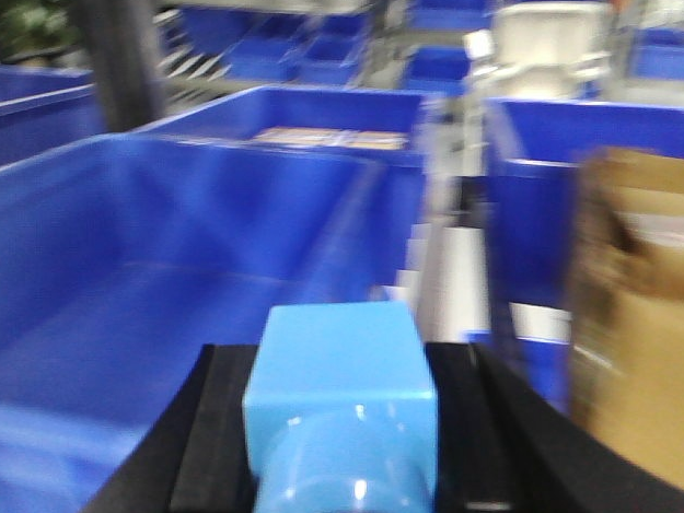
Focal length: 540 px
i need the depth for the spot at pixel <658, 345>
Use mm. Format: JSON
Answer:
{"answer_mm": 259}
What's the range from the camera to the spot at pixel <129, 305> in mm? Format: JSON
Answer:
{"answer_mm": 554}
Quick one: depth of the light-blue block at <340, 358> in mm? Format: JSON
Answer:
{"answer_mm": 90}
In this picture, how far from the camera is the spot at pixel <187, 265> in mm? Format: JSON
Answer:
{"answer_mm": 640}
camera to the spot at pixel <183, 177> distance pls
Use mm. Format: JSON
Answer:
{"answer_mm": 598}
Does the spot at pixel <151, 15> appear closer to the camera than the spot at pixel <479, 375> in this picture? Format: JSON
Answer:
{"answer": false}
